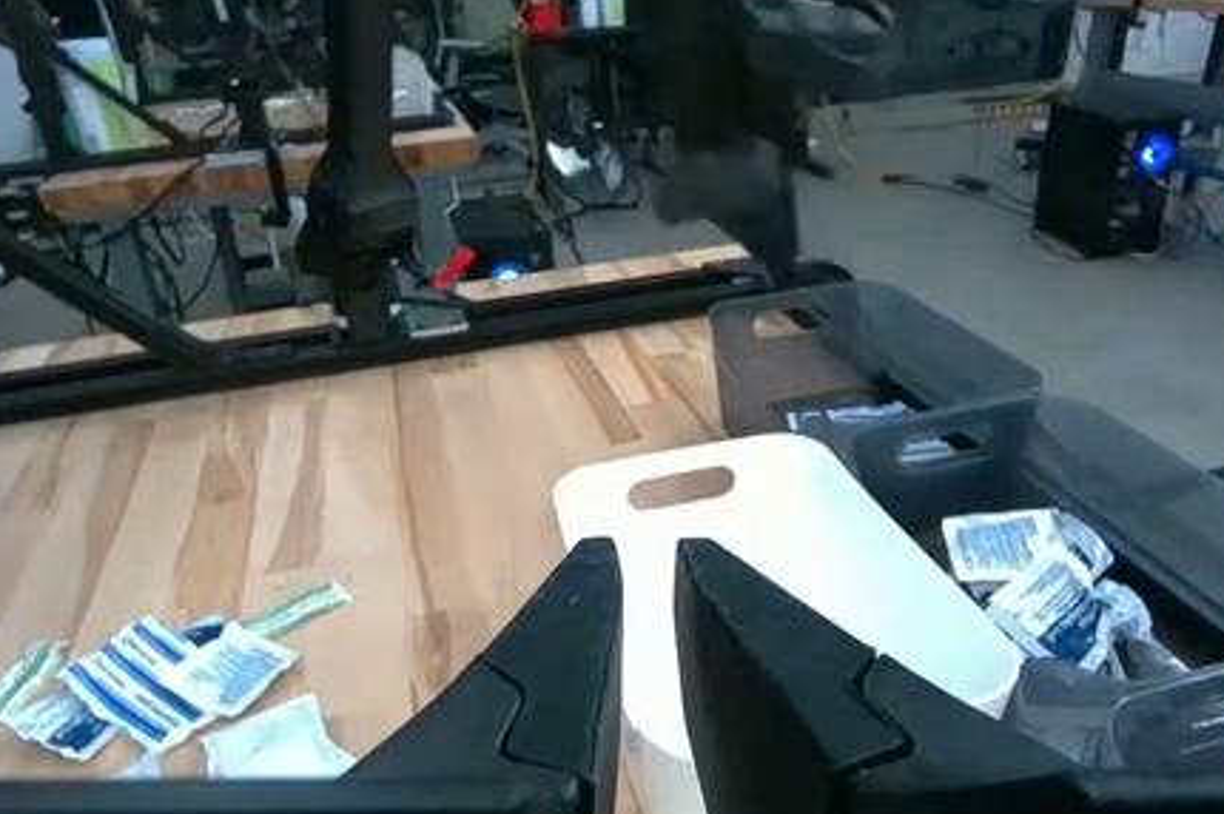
* **the dark computer tower at (1111, 152) - width:** 0.41 metres
* **the dark computer tower at (1111, 152) depth:** 2.94 metres
